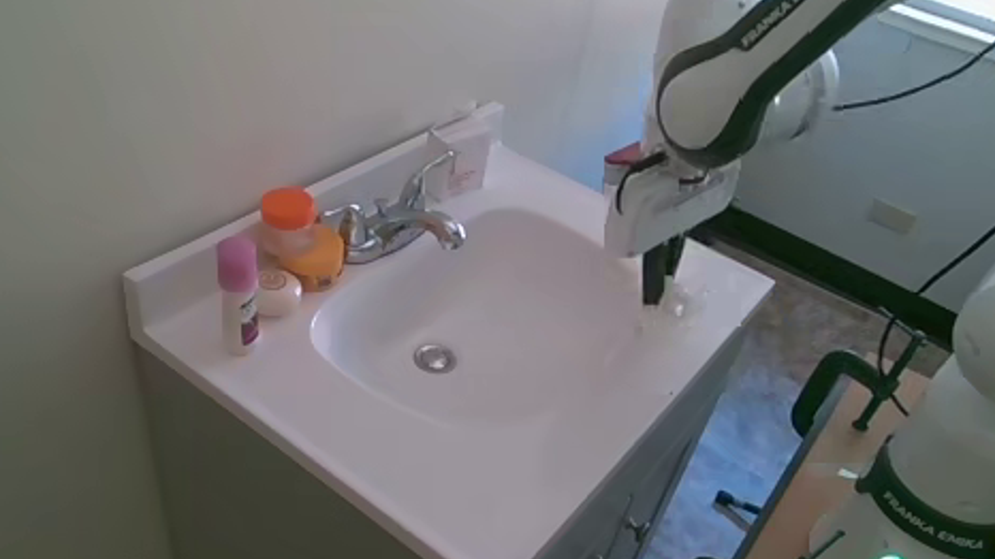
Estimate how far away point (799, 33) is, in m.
0.63
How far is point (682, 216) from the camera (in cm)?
89.5
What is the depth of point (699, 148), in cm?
70.7
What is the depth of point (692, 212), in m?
0.91
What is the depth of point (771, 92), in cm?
65.7
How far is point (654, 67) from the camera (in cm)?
81.9
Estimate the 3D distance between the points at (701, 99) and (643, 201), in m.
0.15
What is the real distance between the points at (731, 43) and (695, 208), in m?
0.26
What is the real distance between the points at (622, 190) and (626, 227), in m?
0.04
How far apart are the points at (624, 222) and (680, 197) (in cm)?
8.3
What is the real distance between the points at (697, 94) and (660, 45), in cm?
14.0
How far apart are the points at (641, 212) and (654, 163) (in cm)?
5.1
